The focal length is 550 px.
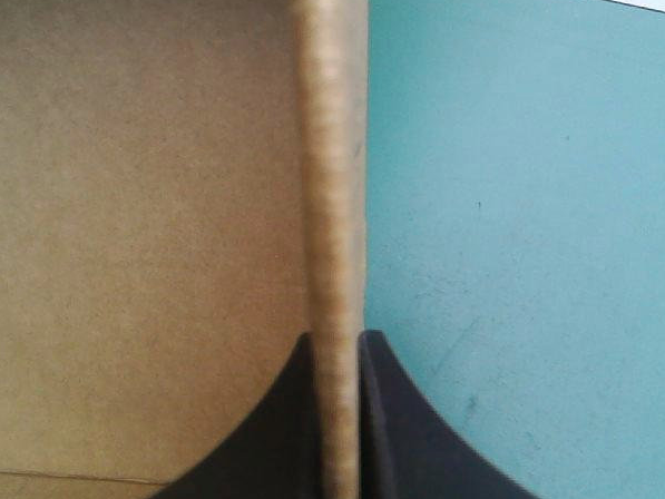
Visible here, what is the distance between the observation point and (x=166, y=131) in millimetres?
156

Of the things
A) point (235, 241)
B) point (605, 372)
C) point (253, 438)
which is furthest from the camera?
point (605, 372)

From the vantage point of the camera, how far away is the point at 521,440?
0.365 m

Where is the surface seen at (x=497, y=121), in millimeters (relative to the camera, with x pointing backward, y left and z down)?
(-439, -132, -103)

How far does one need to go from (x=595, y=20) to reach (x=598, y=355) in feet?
0.911

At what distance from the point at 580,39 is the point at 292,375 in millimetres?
457

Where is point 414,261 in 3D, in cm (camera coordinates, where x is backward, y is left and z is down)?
(-41.3, -6.2, 0.9)

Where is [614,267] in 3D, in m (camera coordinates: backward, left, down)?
(-0.391, -0.199, 0.013)

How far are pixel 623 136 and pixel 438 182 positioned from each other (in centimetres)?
14.4

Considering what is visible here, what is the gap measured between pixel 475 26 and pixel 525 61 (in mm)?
55

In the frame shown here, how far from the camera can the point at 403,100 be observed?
457 millimetres

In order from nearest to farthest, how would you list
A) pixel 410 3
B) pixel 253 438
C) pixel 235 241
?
1. pixel 253 438
2. pixel 235 241
3. pixel 410 3

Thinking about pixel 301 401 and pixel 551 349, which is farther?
pixel 551 349

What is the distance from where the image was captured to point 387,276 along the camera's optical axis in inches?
16.24

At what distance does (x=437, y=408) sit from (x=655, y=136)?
0.263 metres

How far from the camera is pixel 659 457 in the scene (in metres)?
0.350

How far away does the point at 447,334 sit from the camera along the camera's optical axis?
0.393 metres

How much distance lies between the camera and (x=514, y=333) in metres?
0.387

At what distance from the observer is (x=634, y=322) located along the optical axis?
0.378 m

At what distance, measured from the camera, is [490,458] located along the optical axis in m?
0.365

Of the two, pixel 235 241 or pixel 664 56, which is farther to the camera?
pixel 664 56
